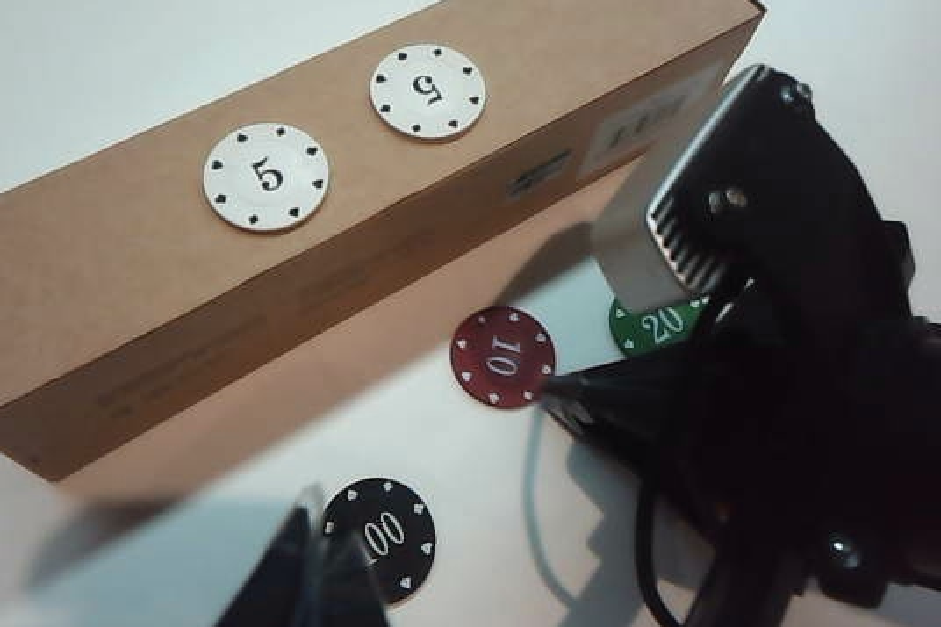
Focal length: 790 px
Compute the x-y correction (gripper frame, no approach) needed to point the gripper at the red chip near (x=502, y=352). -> Right 4.8 centimetres, then down 10.5 centimetres.
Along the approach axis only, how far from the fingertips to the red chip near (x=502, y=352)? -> ~17.0 centimetres.
